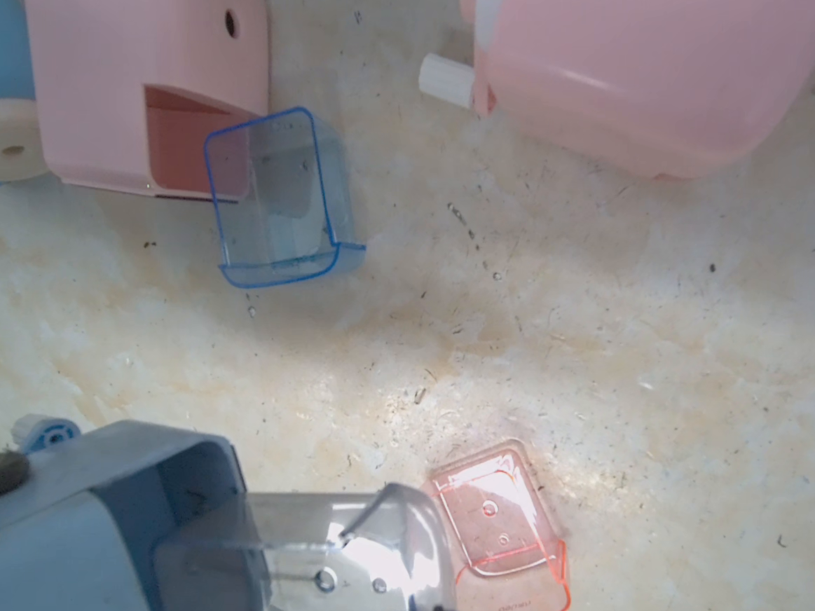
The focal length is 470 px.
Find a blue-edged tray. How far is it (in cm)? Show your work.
Location: (281, 193)
Opposite edges: (214, 212), (346, 184)
Span in pixels = √((346 − 214)² + (212 − 184)²) = 135 px
Real span ≈ 5.7 cm
Distance = focal length × real span ÷ span in pixels = 470 × 5.7 ÷ 135 = 19.8 cm
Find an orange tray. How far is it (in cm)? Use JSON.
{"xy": [500, 549], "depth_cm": 22.0}
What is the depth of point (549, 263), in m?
0.183
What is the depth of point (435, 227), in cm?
19.2
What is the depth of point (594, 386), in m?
0.190
